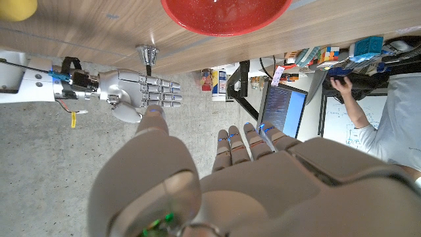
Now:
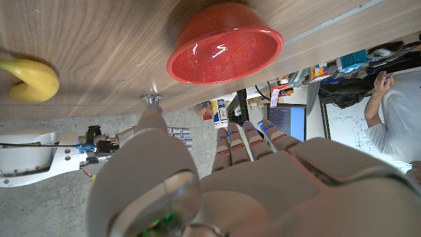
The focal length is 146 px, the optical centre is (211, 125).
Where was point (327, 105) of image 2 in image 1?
[329, 98]
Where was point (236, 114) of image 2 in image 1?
[235, 89]
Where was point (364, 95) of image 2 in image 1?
[367, 94]
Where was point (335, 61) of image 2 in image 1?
[348, 47]
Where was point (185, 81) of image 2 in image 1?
[182, 24]
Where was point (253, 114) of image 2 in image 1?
[253, 94]
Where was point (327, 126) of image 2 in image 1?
[323, 120]
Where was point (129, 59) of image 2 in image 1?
out of view
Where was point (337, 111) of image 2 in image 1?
[336, 106]
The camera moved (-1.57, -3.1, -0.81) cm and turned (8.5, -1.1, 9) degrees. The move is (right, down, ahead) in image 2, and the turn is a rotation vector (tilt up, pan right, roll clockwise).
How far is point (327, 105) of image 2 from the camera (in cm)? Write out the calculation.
Same point in image 1: (329, 98)
Lens distortion: small
Without the rotation = (329, 98) rotated by (-8.5, 1.1, -9) degrees = (327, 102)
Parallax in y = 102 - 105 = -3 px, too small to triangulate
Estimated depth ≈ 161.9 cm
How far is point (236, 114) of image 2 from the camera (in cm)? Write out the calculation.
Same point in image 1: (235, 89)
Lens distortion: small
Without the rotation = (235, 89) rotated by (-8.5, 1.1, -9) degrees = (233, 108)
Parallax in y = 108 - 114 = -6 px, too small to triangulate
Estimated depth ≈ 98.6 cm
